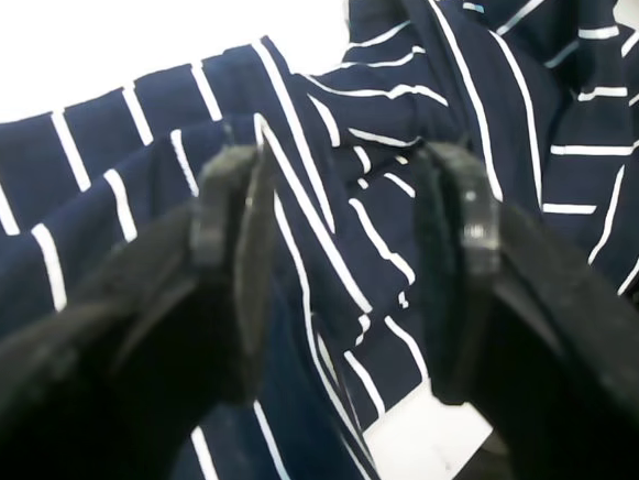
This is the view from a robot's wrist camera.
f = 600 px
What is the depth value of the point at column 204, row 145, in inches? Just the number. 8.9
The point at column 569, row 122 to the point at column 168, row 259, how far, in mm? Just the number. 254
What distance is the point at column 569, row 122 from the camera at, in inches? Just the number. 11.2
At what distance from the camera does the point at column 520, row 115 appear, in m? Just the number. 0.276
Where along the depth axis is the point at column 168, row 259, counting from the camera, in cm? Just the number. 8.1
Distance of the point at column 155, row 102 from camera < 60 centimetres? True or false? true
